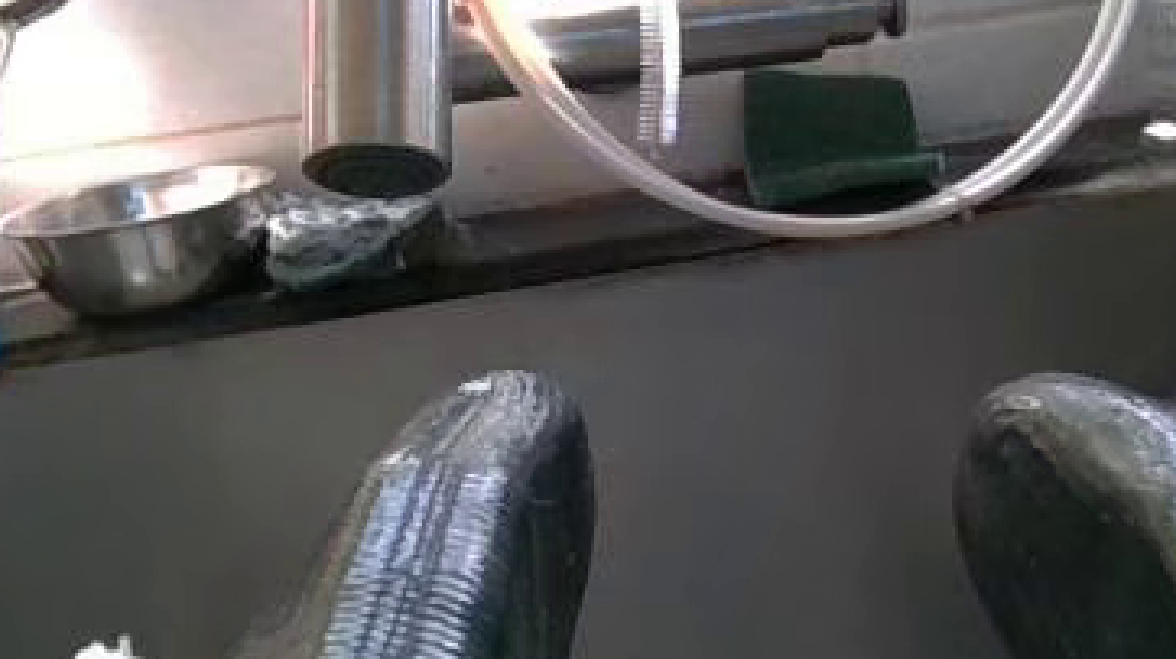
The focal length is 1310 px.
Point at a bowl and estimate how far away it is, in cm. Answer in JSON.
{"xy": [141, 245], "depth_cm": 37.9}
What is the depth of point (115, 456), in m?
0.391
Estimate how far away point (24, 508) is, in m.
0.391
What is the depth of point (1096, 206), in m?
0.419
